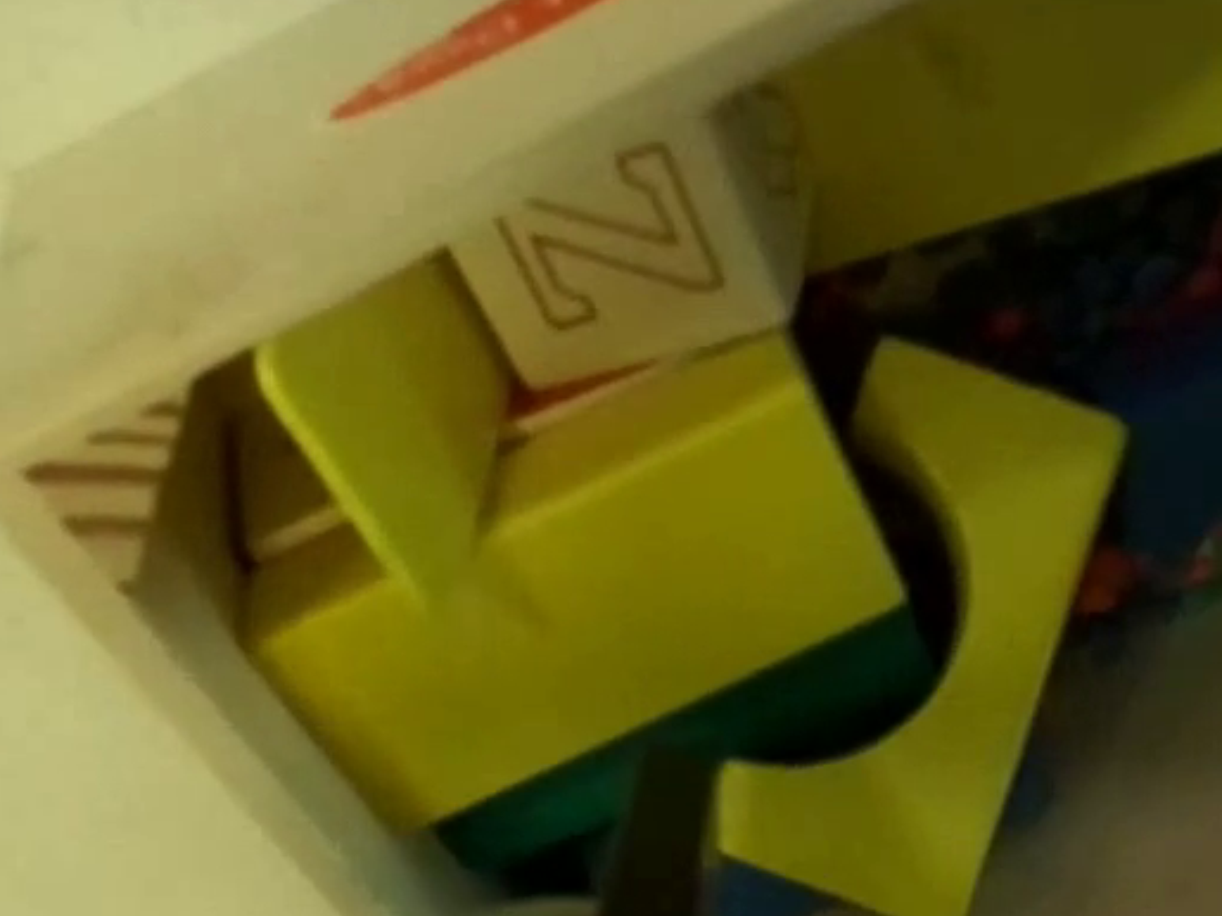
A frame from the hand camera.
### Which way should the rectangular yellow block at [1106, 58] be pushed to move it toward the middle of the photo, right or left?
Left.

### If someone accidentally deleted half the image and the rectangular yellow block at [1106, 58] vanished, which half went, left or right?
Right.

